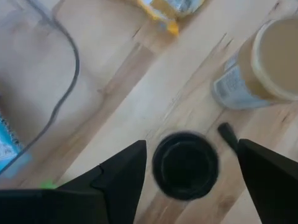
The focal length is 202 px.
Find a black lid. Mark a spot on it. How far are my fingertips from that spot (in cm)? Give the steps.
Where the fingertips would meet: pixel (195, 149), depth ≈ 11.0 cm
Black lid: pixel (185, 165), depth ≈ 12.7 cm
Ahead = object depth - fingertip depth = 12.7 - 11.0 = 1.7 cm
Right of the fingertips ≈ -0.5 cm
Down from the fingertips ≈ 1.3 cm
Total distance = sqrt(ahead^2 + right^2 + down^2) = sqrt(1.7^2 + (-0.5)^2 + 1.3^2) = 2.2 cm
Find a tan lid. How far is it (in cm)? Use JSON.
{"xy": [287, 59], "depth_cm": 13.2}
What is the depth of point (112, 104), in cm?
22.8
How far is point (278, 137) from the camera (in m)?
0.24
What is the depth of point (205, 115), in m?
0.23
